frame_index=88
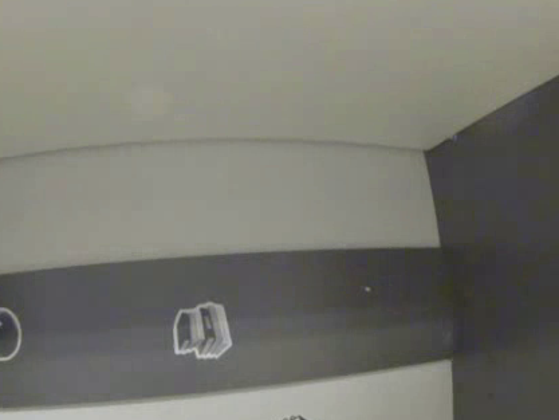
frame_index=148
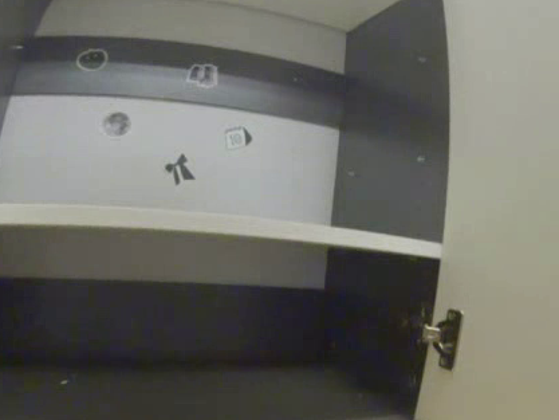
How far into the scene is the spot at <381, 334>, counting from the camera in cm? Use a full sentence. From the lens, the spot at <381, 334> is about 48.1 cm away.
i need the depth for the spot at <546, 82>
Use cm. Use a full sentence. Along the camera's viewing axis, the spot at <546, 82> is 32.4 cm out.
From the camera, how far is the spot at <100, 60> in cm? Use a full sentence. The z-distance from the camera to the spot at <100, 60> is 56.8 cm.
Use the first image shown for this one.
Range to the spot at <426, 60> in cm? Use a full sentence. The camera sees the spot at <426, 60> at a depth of 26.7 cm.
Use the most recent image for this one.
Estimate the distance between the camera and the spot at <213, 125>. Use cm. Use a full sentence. In camera coordinates, the spot at <213, 125> has a depth of 62.1 cm.
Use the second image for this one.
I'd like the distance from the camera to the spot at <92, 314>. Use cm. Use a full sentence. By my estimate, the spot at <92, 314> is 51.3 cm from the camera.
